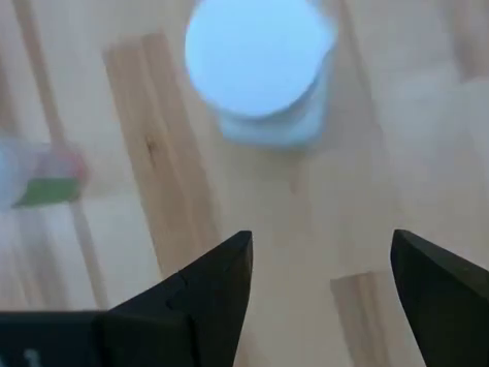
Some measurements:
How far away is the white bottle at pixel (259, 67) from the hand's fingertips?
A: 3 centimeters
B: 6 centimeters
B
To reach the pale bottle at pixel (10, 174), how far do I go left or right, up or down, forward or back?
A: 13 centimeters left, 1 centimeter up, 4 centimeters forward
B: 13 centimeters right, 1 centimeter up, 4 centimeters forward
A
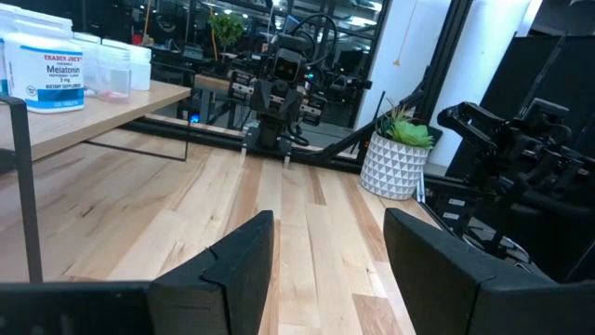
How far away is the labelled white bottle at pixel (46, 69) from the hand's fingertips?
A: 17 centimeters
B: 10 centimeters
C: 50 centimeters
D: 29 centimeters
D
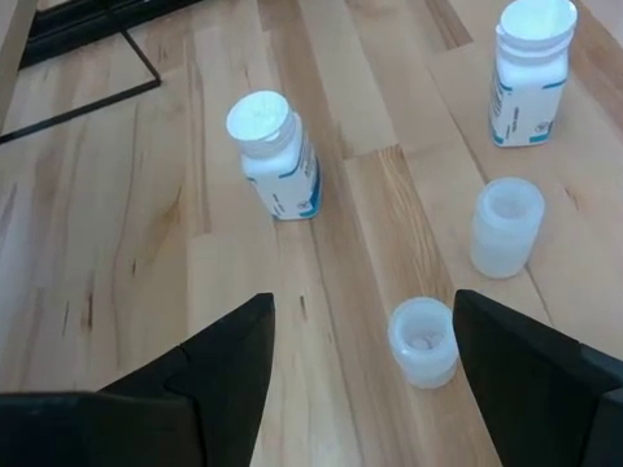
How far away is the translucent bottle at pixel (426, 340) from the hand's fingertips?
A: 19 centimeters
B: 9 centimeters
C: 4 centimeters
B
